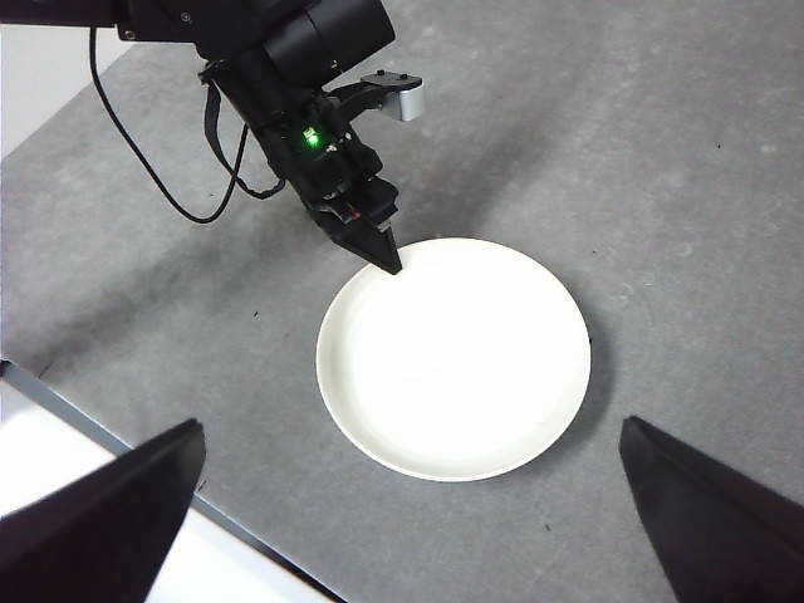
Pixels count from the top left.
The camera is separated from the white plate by 0.459 m.
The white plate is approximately 0.214 m in width.
